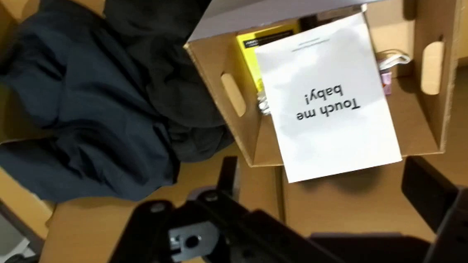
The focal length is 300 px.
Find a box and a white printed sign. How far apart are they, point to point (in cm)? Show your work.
Box: at (412, 21), depth: about 65.5 cm
White printed sign: at (330, 111), depth: about 62.5 cm
Gap in the image plane: about 27.0 cm
Depth gap = 65.5 - 62.5 = 3.0 cm
Distance = sqrt(gap in the image plane^2 + depth gap^2) = sqrt(27.0^2 + 3.0^2) = 27.2 cm
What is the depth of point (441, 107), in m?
0.533
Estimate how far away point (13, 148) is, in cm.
62.7
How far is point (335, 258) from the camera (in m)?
0.076
